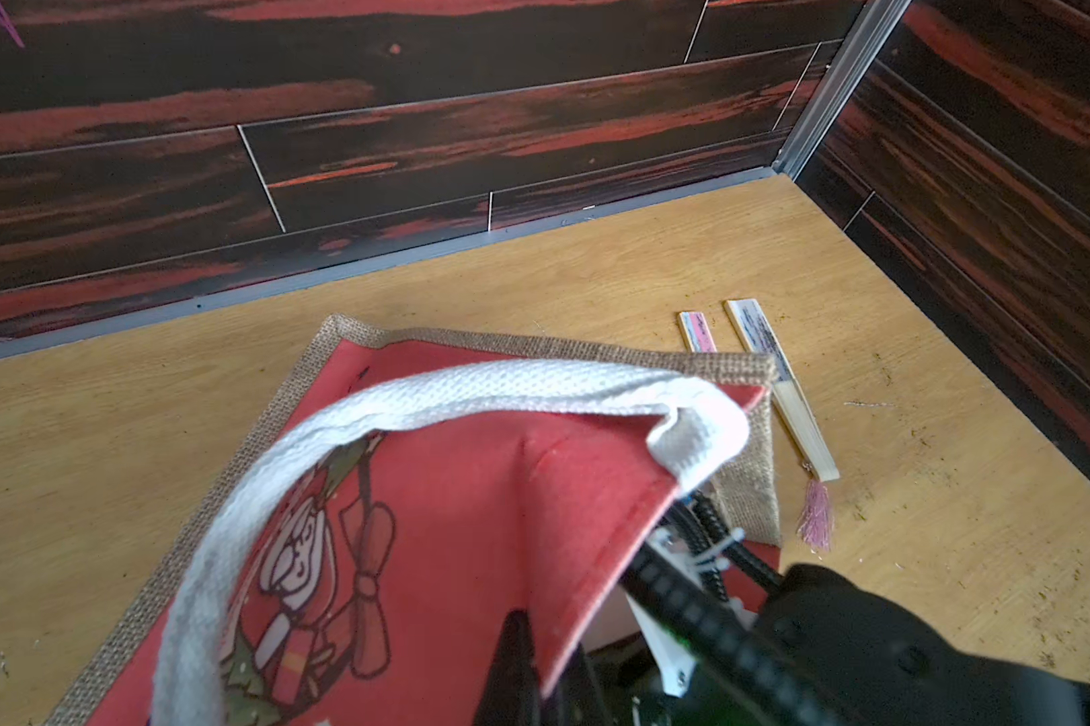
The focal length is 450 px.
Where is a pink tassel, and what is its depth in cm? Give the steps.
Position in the image: (818, 515)
Opposite edges: (812, 545), (825, 486)
Size in the image = sqrt((825 - 812)^2 + (545 - 486)^2) = 60 px
Real size: about 5.6 cm
Distance = focal length * real size / size in the image = 450 * 5.6 / 60 = 42.0 cm
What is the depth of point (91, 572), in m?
0.328
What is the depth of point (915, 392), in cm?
50.3
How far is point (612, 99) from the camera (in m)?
0.489
